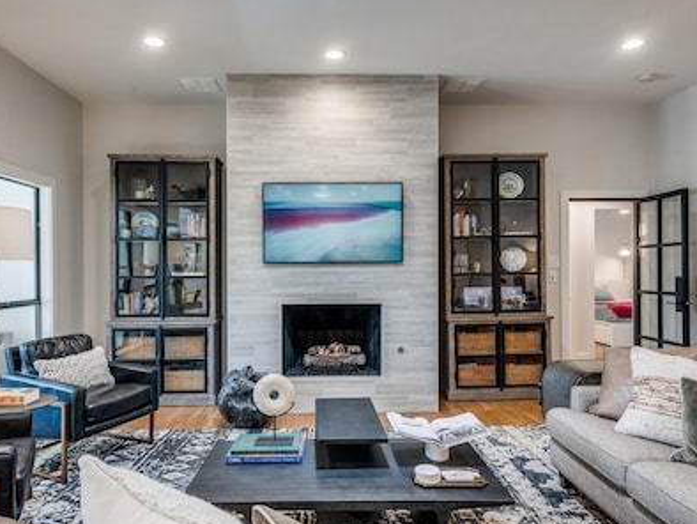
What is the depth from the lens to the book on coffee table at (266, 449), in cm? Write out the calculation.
Opposite edges: (228, 448), (305, 447)
Actual size parallel to the image plane ≈ 34.6 cm
Size in the image = sqrt((305 - 228)^2 + (448 - 447)^2) = 77 px
Focal length ≈ 500 px
Distance from the camera = focal length * actual size / size in the image = 500 * 34.6 / 77 = 224.7 cm
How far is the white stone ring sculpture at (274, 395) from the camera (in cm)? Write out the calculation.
Opposite edges: (273, 373), (273, 417)
Actual size parallel to the image plane ≈ 21.4 cm
Size in the image = 417 - 373 = 44 px
Distance from the camera = focal length * actual size / size in the image = 500 * 21.4 / 44 = 243.2 cm
